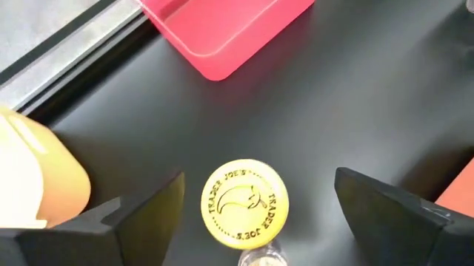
What lateral offset do the fingertips have to make up to be aligned with the yellow lid seen at (244, 203)? Answer in a sentence.
Answer: For the fingers to line up with the yellow lid seen at (244, 203), the hand should shift 8 mm to the left.
Estimate how far from the lens the yellow lid seen at (244, 203) is. Answer in a sentence.
Answer: The yellow lid seen at (244, 203) has a depth from the camera of 130 mm.
